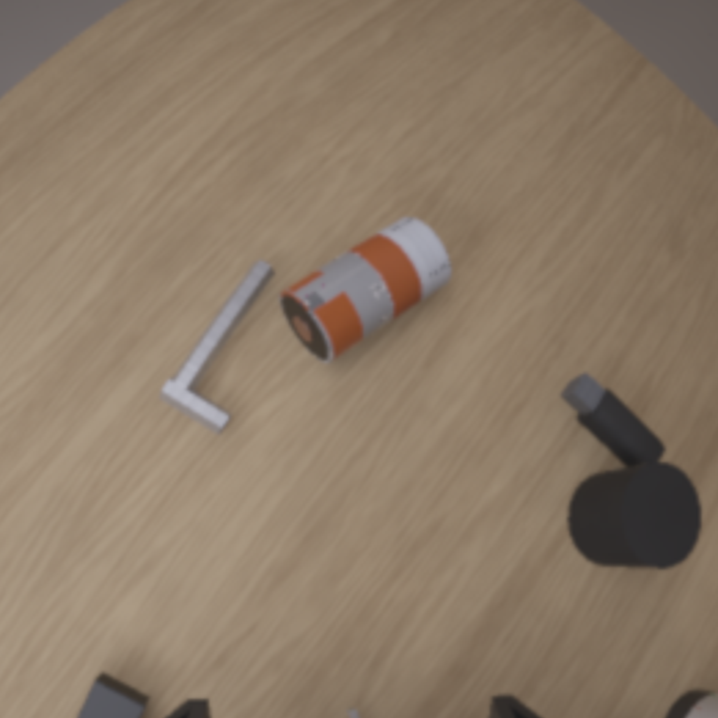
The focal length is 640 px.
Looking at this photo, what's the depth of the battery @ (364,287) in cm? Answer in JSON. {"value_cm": 23.8}
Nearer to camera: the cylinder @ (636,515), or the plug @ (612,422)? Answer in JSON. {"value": "cylinder"}
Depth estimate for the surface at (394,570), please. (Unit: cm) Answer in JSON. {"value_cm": 24.4}
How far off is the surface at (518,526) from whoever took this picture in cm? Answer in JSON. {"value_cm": 26.0}
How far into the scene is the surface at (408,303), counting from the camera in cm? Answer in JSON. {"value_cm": 25.2}
